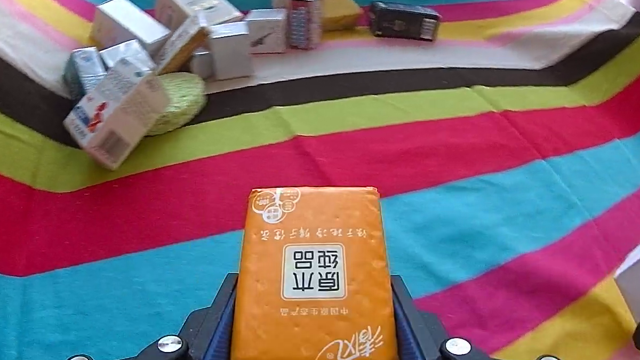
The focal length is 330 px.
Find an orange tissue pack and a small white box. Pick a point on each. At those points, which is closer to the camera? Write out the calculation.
Orange tissue pack: at (313, 294), depth ~ 9.8 cm
Small white box: at (118, 22), depth ~ 24.1 cm
Depths: 9.8 < 24.1
Closer to the camera: orange tissue pack
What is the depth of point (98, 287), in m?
0.146
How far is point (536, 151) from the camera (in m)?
0.226
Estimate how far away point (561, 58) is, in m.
0.337
